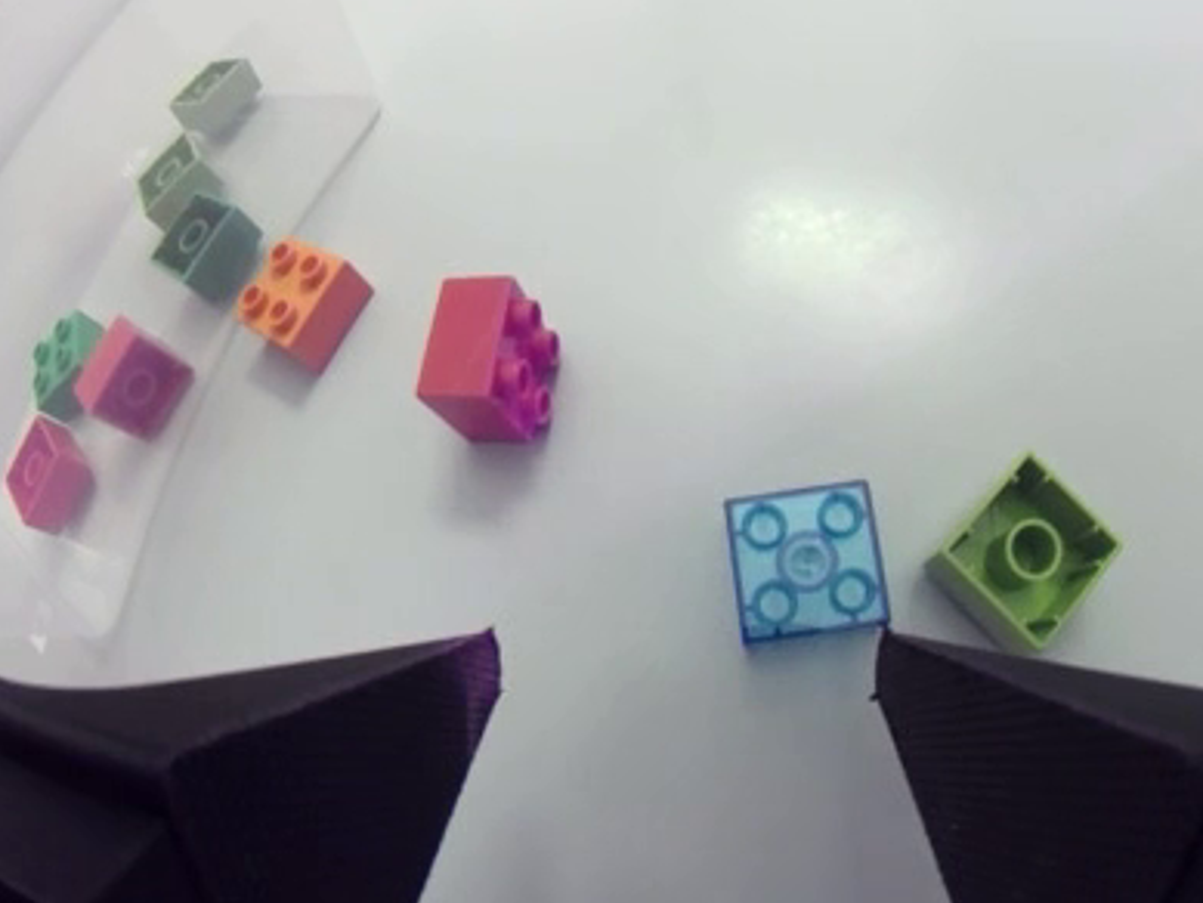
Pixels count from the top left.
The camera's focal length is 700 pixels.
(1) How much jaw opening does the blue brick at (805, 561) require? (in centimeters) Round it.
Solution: Approximately 3 centimeters.
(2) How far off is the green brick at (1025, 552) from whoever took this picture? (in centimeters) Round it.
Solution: Around 14 centimeters.
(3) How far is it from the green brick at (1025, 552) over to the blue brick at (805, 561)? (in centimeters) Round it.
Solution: It's about 5 centimeters.
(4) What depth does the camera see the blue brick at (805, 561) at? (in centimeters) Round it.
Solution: Roughly 14 centimeters from the viewpoint.
